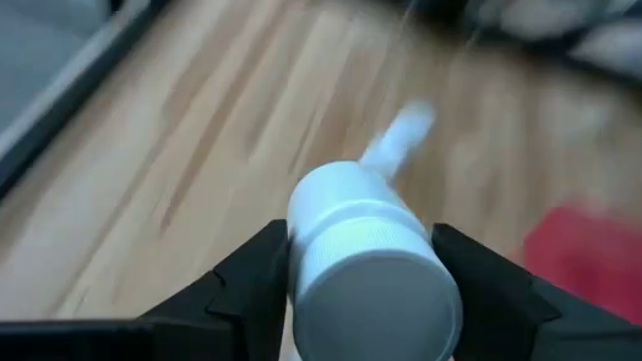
- Please report the distance between the lens and point (248,291).
- 6.7 centimetres
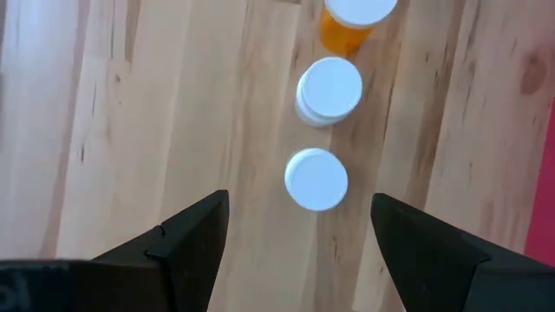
- Please report the distance between the lens and point (184,71).
- 23.9 centimetres
